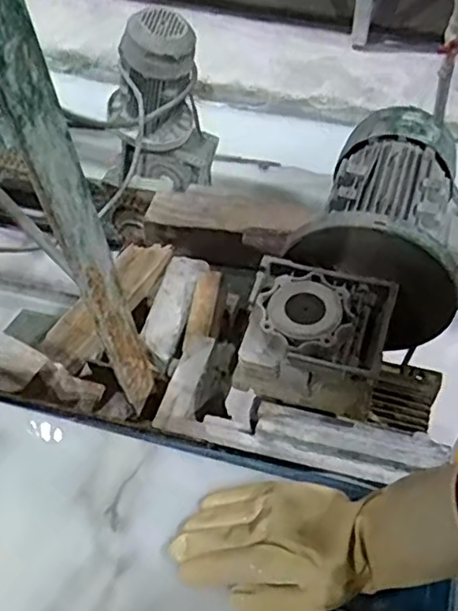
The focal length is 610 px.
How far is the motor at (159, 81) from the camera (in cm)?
136.2
